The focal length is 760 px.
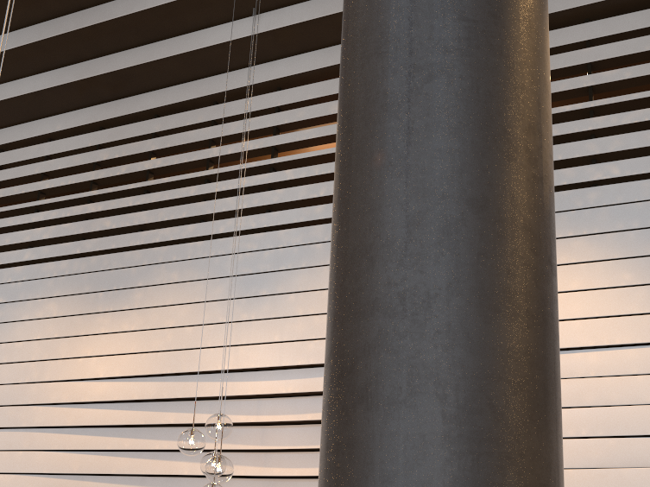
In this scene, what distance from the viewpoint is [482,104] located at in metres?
1.19

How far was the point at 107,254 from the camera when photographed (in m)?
6.29

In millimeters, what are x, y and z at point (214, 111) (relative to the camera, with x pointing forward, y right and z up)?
(6512, -904, 1065)

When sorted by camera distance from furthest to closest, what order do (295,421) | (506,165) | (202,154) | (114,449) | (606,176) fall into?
(202,154) > (114,449) > (295,421) > (606,176) > (506,165)

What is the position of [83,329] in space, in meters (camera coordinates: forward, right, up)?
(6.10, -1.92, -0.69)

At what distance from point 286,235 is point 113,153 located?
2.07 metres

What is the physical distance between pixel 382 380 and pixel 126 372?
198 inches

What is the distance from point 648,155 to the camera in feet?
16.0

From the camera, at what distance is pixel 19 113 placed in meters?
7.28

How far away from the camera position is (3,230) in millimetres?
7027

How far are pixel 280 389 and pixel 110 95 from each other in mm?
3241

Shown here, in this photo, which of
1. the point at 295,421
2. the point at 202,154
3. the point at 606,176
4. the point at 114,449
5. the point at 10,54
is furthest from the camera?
the point at 10,54

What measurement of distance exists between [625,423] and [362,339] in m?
3.57

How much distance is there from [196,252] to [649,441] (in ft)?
11.5

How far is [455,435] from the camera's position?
98 centimetres

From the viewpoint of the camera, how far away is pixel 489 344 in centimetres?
104

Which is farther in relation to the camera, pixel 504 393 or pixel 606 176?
pixel 606 176

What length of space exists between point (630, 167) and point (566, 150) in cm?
42

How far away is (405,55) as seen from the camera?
4.08 ft

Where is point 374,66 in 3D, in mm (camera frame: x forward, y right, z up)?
(1276, 80, 281)

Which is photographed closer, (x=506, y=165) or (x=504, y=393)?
(x=504, y=393)

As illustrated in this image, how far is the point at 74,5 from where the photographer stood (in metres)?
6.46
